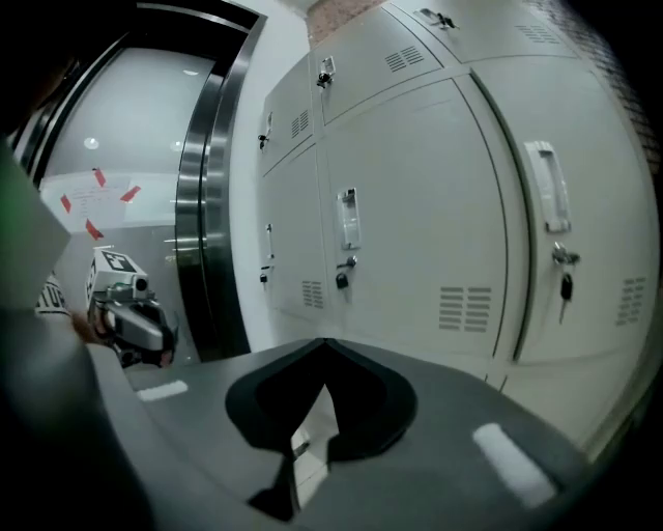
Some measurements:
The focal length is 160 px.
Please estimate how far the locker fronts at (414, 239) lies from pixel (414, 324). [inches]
Estimated: 5.0 in.

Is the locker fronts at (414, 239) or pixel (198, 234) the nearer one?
It looks like the locker fronts at (414, 239) is nearer.

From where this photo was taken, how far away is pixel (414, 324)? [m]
Looks like 0.214 m.

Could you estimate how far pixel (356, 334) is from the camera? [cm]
Looks like 28.7 cm.

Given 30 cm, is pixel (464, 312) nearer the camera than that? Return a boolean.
True

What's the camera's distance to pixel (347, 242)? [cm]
It's roughly 28.1 cm from the lens.

